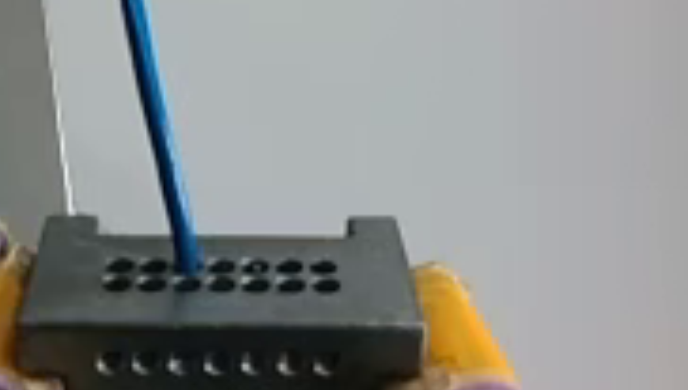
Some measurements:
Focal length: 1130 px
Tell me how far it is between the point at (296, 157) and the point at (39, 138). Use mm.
The distance is about 106 mm.
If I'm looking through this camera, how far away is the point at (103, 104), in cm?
Roughly 41.1 cm.
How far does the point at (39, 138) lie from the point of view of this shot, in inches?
15.2 in, roughly.
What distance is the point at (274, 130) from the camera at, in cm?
About 44.0 cm from the camera.
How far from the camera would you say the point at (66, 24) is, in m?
Maybe 0.401 m.
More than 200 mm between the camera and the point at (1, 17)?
Yes.
